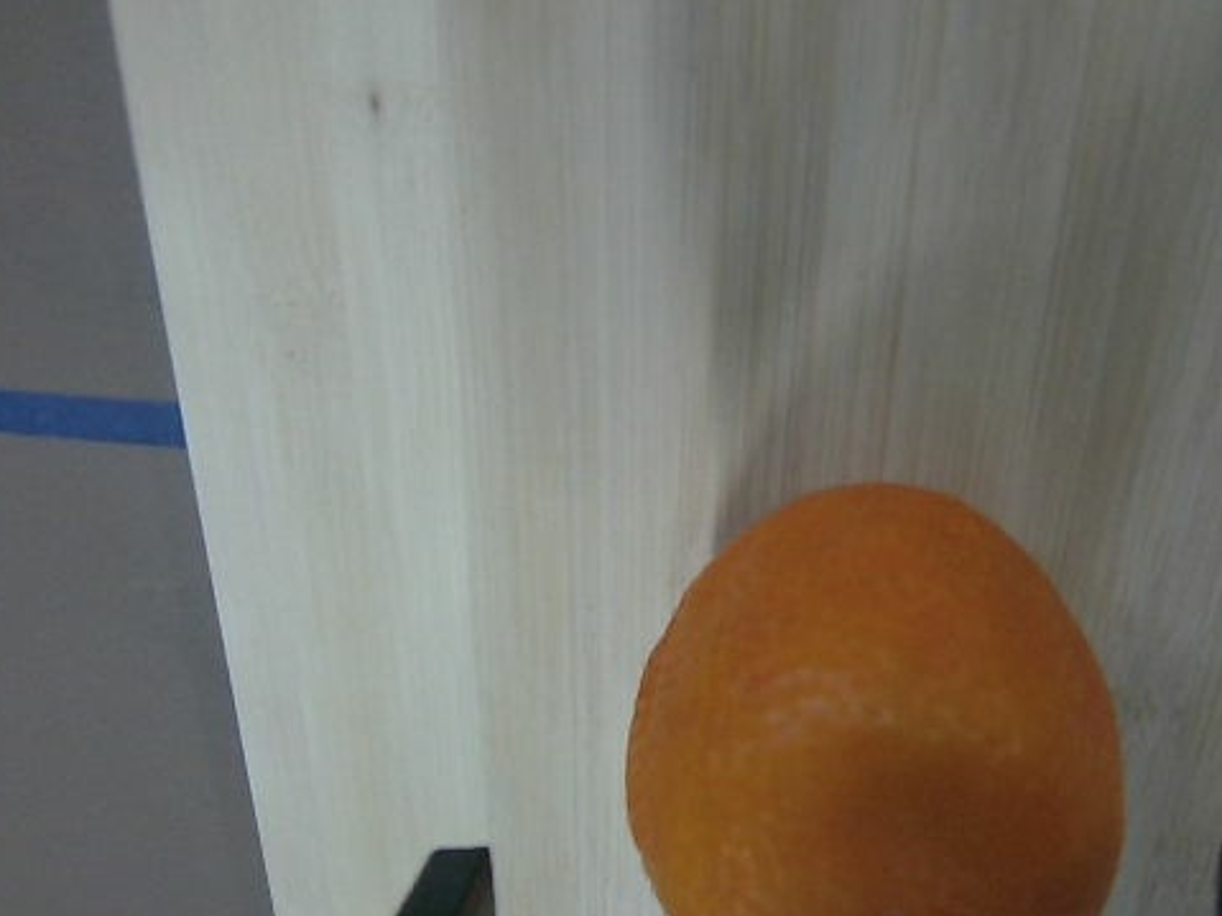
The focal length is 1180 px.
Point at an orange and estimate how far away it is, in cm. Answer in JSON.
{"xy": [873, 748], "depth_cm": 14.9}
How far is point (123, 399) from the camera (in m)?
0.228
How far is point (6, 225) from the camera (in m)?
0.215
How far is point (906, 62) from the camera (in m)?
0.172
